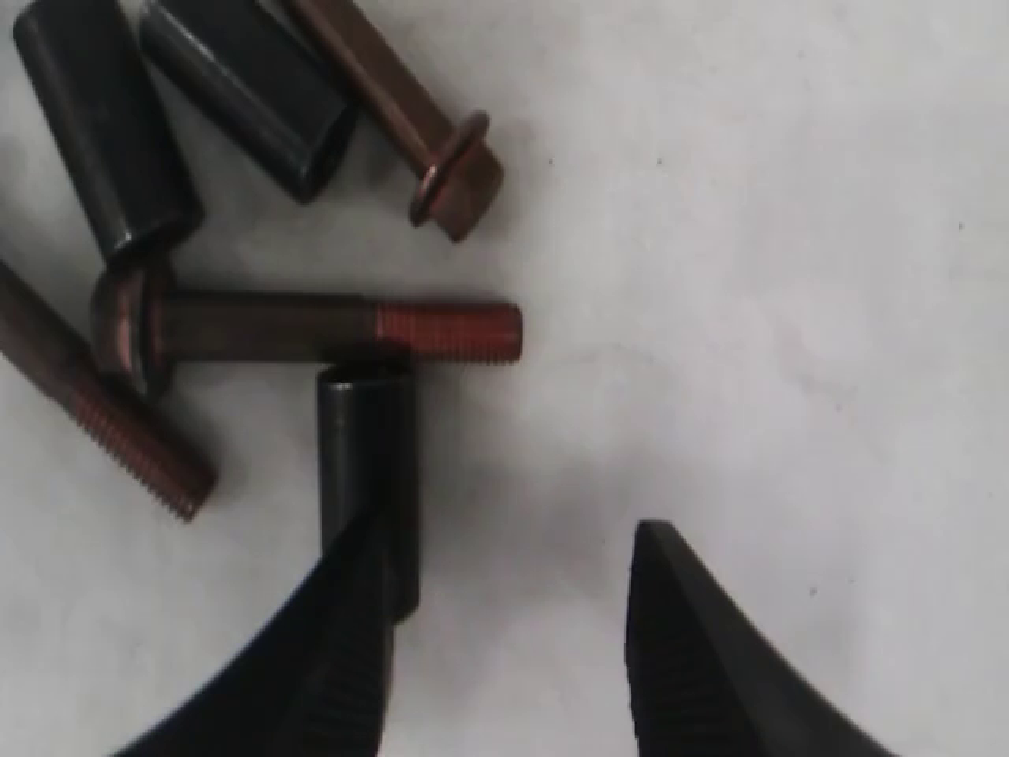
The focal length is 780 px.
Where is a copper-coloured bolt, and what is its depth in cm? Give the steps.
Location: (148, 324)
Edges: (94, 337), (445, 302)
Apparent size = √((445 − 94)² + (337 − 302)²) = 353 px
Real size ≈ 5.4 cm
Depth = focal length × real size ÷ apparent size = 780 × 5.4 ÷ 353 = 11.9 cm
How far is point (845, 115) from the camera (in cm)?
14.0
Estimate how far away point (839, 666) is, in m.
0.146
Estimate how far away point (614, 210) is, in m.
0.135
